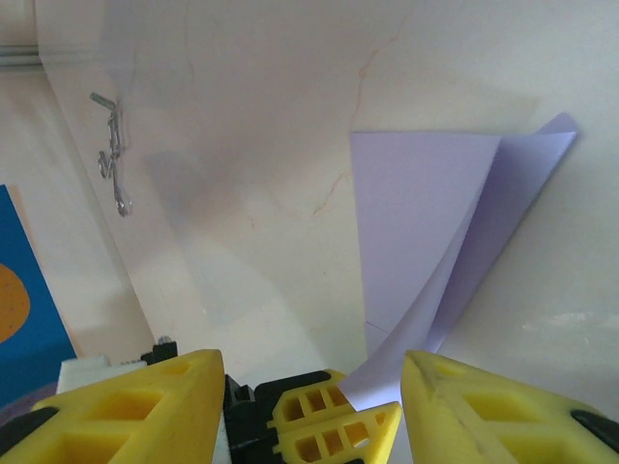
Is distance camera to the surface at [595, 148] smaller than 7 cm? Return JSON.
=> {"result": false}
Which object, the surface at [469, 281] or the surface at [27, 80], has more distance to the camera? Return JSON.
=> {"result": "surface at [27, 80]"}
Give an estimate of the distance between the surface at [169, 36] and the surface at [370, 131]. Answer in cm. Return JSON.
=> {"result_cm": 20.3}
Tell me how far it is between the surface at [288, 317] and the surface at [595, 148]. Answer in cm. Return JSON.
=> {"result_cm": 21.5}
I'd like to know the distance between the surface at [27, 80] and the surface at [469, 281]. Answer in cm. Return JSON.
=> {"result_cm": 90.1}
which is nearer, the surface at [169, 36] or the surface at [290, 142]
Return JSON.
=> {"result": "surface at [290, 142]"}
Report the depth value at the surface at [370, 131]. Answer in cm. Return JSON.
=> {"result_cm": 16.6}
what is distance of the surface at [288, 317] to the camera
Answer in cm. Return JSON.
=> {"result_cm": 27.9}
